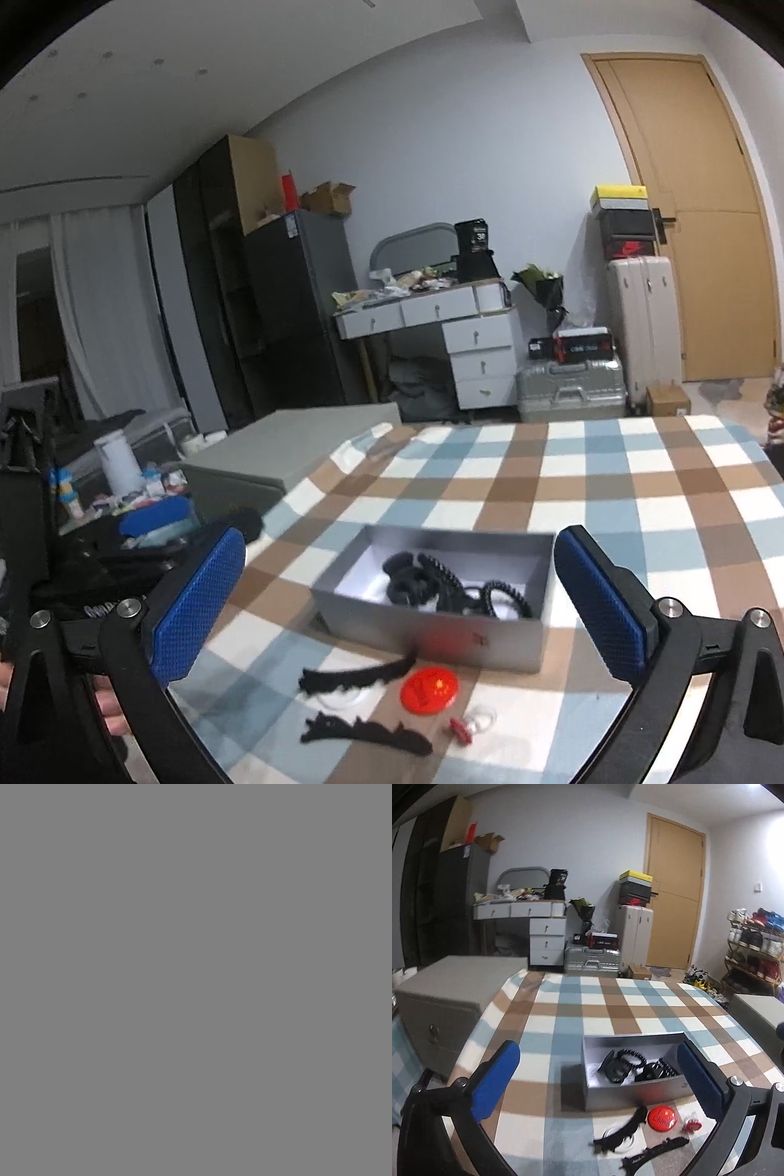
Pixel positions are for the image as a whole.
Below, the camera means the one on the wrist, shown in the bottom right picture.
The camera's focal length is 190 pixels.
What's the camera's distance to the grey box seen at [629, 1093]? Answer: 7.6 inches.
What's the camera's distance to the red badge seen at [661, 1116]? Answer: 7.4 inches.
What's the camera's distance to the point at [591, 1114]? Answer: 8.0 inches.
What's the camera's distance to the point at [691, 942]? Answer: 90.2 inches.
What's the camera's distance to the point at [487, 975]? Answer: 19.9 inches.
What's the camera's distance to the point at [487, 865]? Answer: 65.1 inches.
